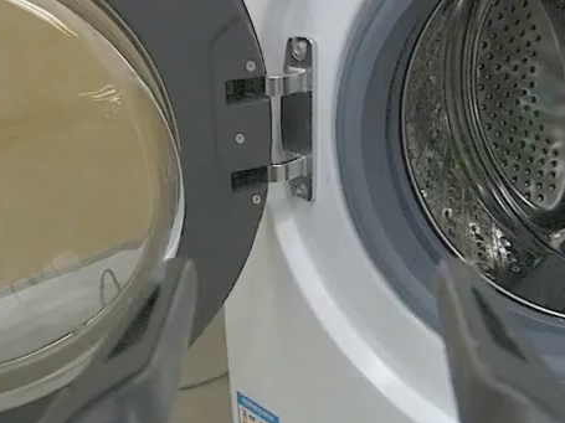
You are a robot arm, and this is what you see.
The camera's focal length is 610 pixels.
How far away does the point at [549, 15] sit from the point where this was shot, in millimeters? The camera is 727 mm from the point at [549, 15].
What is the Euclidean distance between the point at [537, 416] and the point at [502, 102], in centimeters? About 79.6 cm.
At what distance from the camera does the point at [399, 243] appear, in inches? It's 20.4 in away.
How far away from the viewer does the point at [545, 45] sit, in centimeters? Estimated at 74.0 cm.
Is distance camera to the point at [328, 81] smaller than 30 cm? no
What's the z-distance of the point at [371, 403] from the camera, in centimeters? About 55.5 cm.
